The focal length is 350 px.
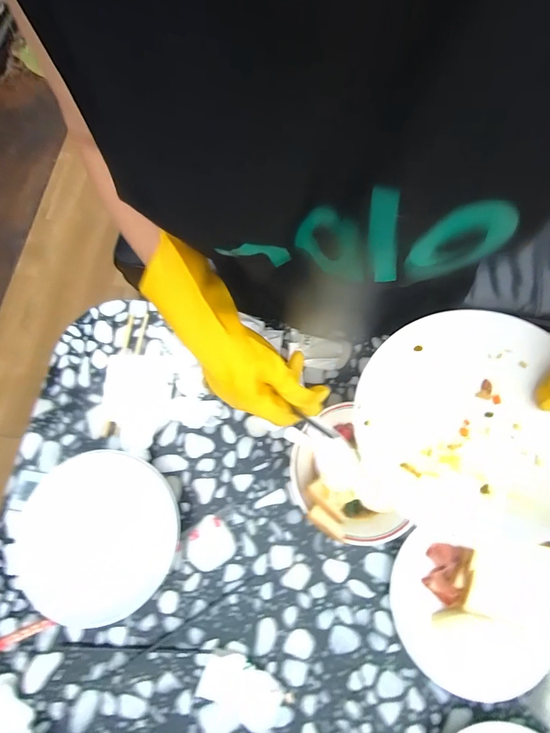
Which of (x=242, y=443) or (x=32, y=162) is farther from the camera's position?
(x=32, y=162)

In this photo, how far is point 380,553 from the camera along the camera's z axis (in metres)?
0.53

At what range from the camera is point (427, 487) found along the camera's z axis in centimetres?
38.0

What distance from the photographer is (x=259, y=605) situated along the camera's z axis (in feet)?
1.70

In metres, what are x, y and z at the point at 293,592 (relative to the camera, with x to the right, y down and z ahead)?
(0.028, 0.335, 0.523)

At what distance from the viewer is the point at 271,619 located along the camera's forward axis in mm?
513

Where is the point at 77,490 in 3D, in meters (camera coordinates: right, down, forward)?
(-0.301, 0.190, 0.541)

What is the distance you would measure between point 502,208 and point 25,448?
0.70 meters

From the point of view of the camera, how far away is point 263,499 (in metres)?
0.56

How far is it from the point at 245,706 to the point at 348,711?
0.14m

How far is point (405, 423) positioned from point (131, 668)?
51.1cm

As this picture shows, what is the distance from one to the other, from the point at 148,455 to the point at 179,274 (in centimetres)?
35.1

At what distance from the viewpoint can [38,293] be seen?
136.9 cm

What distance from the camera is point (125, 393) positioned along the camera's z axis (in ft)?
1.99

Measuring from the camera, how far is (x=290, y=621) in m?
0.51

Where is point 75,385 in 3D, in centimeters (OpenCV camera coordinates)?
(-34.3, 3.3, 61.2)

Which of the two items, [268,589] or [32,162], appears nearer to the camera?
[268,589]

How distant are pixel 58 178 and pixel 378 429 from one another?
5.522 ft

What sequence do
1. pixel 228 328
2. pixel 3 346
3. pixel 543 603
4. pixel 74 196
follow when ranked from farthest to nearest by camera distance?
pixel 74 196 → pixel 3 346 → pixel 543 603 → pixel 228 328

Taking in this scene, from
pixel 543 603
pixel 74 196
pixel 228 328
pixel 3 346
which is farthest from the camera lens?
pixel 74 196

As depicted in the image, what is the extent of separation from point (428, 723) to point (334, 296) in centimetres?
63.5

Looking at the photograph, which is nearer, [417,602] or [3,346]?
[417,602]

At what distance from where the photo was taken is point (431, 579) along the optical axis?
0.50 meters
